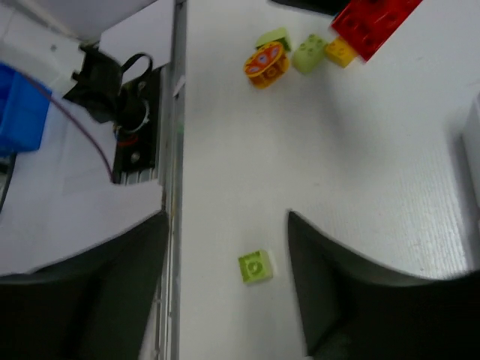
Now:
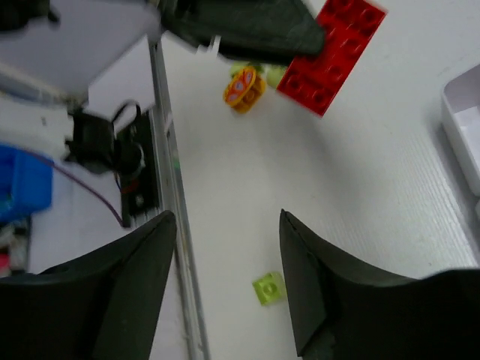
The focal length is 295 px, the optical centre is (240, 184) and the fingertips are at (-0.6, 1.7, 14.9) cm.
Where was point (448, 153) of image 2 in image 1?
[461, 165]
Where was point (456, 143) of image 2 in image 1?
[476, 155]
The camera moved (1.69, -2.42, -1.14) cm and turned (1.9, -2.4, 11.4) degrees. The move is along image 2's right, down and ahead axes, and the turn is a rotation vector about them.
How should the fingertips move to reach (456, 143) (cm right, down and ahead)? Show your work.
Same point in image 1: (476, 155)
Lens distortion: small
Without the rotation = (476, 155) rotated by (-1.9, 2.4, -11.4) degrees = (486, 115)
Disparity in x = 486 - 456 = 30 px
Pixels from centre = 486 - 240 = 246 px
Depth = (focal length × move right - pixels from centre × move ahead) / disparity = (295 × 1.69 - 246 × (-1.14)) / 30 = (498.55 - (-280.44)) / 30 = 778.99 / 30 = 26.0 cm
Right of the camera ≈ 19.4 cm
Down from the camera ≈ -3.6 cm
Offset = (right, down, depth) - fingertips = (19.4, -3.6, 26.0) - (-0.6, 1.7, 14.9) = (20.0, -5.3, 11.1) cm
Is that point where the fingertips would close? no
